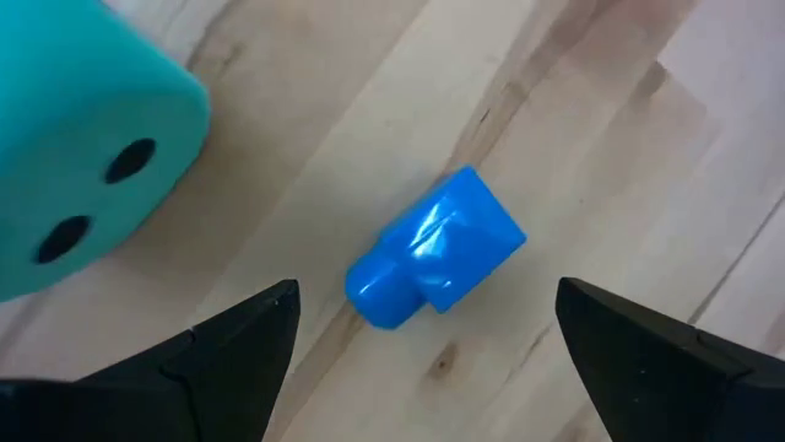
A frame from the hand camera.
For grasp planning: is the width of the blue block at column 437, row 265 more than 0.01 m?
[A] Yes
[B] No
A

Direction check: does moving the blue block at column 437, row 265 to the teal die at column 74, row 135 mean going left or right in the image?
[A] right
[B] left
B

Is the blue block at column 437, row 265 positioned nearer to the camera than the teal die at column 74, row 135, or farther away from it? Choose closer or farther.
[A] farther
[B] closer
A

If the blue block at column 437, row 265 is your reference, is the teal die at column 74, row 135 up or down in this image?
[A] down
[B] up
B

